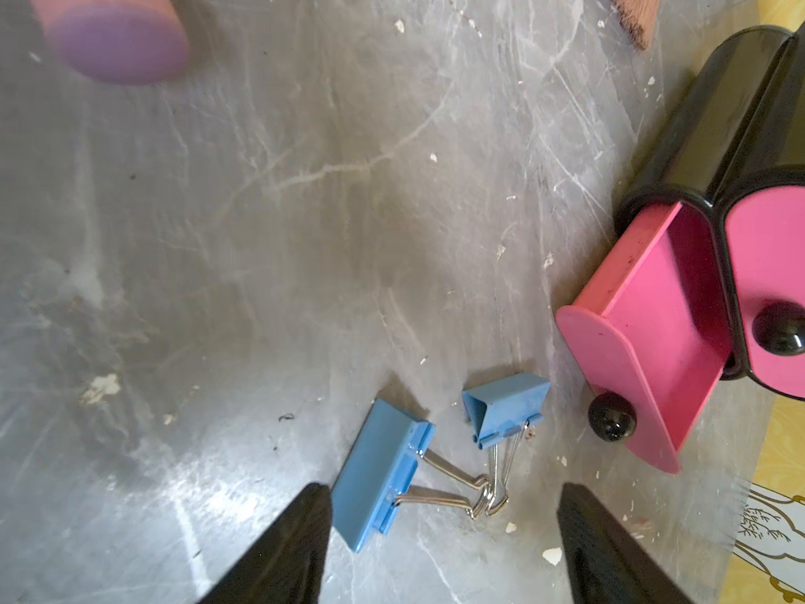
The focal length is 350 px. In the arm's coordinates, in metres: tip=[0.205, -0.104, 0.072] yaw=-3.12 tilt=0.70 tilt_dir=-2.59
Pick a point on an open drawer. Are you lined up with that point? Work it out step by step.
Open drawer: pixel (657, 326)
Spot straight below the gripper: (344, 413)
Offset right in the image ≈ 0.270 m
Offset up in the image ≈ 0.005 m
Image right, in the arm's axes = (cos(yaw), sin(yaw)) = (cos(-3.12), sin(-3.12)) = (-1.000, -0.022)
Image up, in the arm's axes = (-sin(yaw), cos(yaw)) = (0.022, -1.000)
Move = offset right * image right + offset up * image up = 0.270 * (-1.000, -0.022) + 0.005 * (0.022, -1.000) = (-0.270, -0.011) m
Target = tip + move = (0.205, -0.104) + (-0.270, -0.011) = (-0.065, -0.115) m
Length of the move = sqrt((-0.270)^2 + (-0.011)^2) = 0.270 m
Lined up (within 0.02 m)? 0.270 >= 0.02, so no
